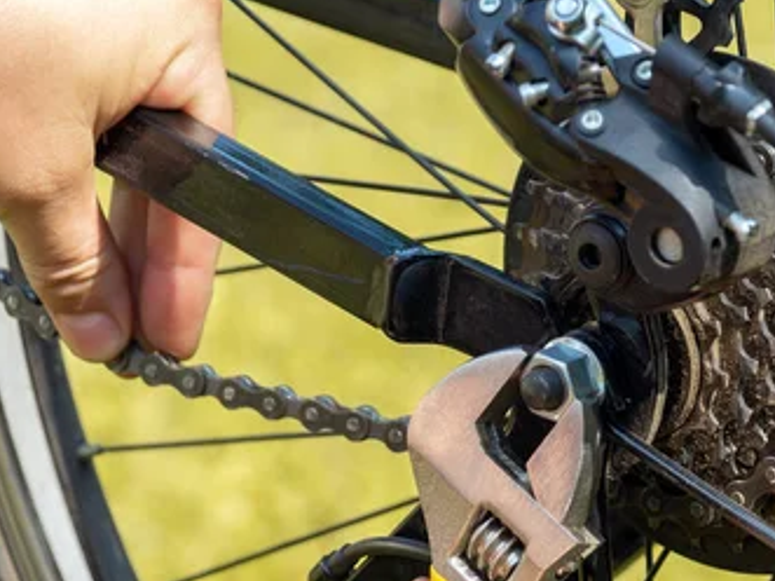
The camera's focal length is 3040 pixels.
| camera depth of the metal spoke at (361, 132) | 111.2 cm |
